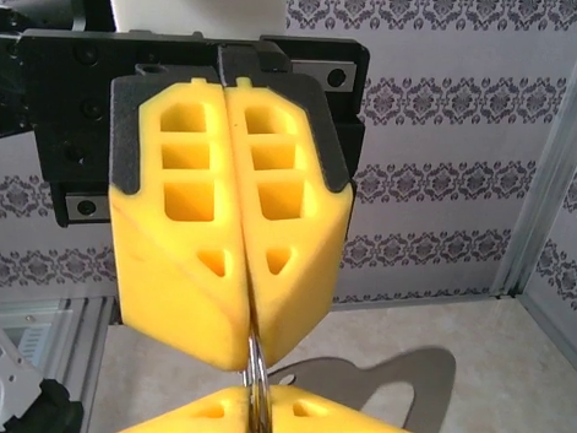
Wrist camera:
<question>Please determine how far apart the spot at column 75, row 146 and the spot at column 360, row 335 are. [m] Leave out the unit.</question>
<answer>0.691</answer>
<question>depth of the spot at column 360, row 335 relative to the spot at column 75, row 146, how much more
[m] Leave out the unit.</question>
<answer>0.634</answer>
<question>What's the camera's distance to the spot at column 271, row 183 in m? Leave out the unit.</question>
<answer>0.101</answer>
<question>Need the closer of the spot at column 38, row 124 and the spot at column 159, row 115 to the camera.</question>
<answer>spot at column 159, row 115</answer>
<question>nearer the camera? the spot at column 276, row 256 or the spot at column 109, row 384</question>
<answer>spot at column 276, row 256</answer>
